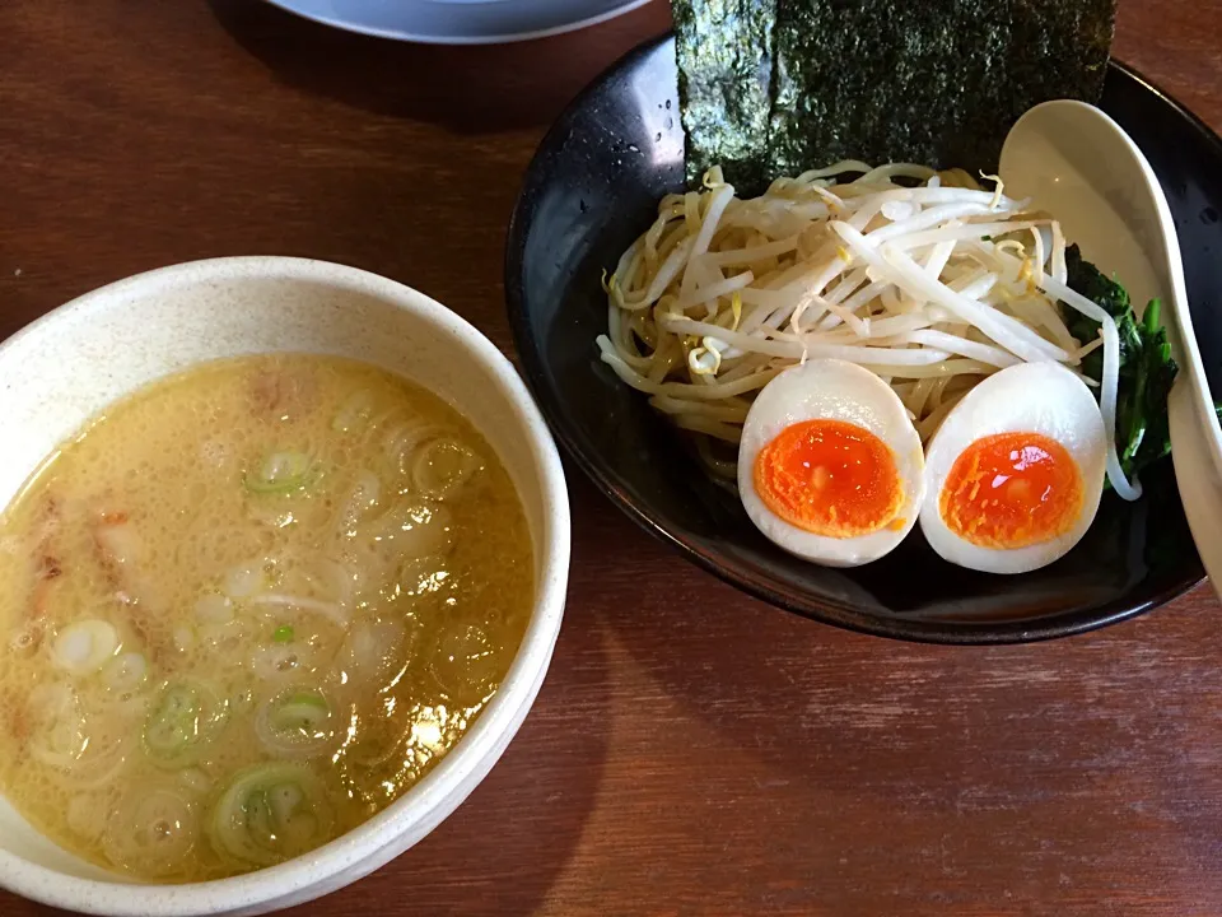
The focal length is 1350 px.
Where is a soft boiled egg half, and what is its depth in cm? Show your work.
Pixel: (1015, 470)
Opposite edges: (966, 564), (1068, 371)
Apparent span = sqrt((1068 - 966)**2 + (564 - 371)**2) = 218 px
True span ~ 5.2 cm
Depth = focal length * true span / apparent span = 1350 * 5.2 / 218 = 32.2 cm
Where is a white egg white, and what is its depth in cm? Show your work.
Pixel: (1017, 414)
Opposite edges: (959, 564), (1066, 368)
Apparent span = sqrt((1066 - 959)**2 + (564 - 368)**2) = 223 px
True span ~ 5.3 cm
Depth = focal length * true span / apparent span = 1350 * 5.3 / 223 = 32.1 cm
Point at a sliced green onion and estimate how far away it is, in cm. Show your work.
Pixel: (271, 815)
Opposite edges: (209, 833), (326, 799)
Apparent span = sqrt((326 - 209)**2 + (833 - 799)**2) = 122 px
True span ~ 2.4 cm
Depth = focal length * true span / apparent span = 1350 * 2.4 / 122 = 26.6 cm
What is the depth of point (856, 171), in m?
0.38
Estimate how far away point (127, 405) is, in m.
0.30
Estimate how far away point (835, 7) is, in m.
0.35
